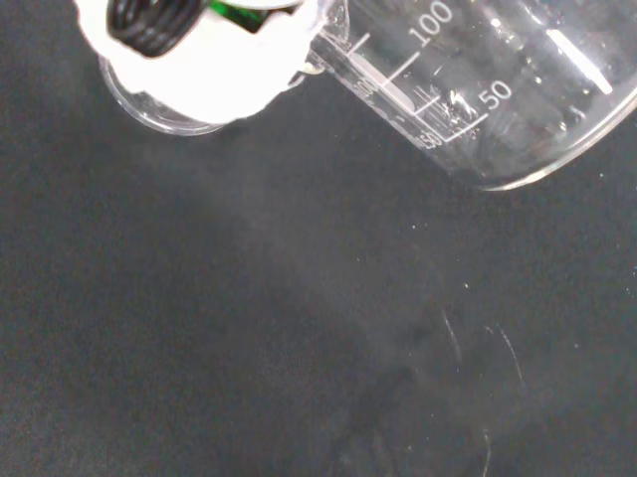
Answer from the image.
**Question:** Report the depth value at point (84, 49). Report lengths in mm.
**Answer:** approximately 244 mm

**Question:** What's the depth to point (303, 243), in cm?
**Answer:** approximately 27.3 cm

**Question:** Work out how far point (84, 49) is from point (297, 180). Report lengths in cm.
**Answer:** approximately 10.2 cm

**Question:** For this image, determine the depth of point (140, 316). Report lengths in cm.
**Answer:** approximately 24.1 cm

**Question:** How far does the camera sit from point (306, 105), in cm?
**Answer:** approximately 28.2 cm

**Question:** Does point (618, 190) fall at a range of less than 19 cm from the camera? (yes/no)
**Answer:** no

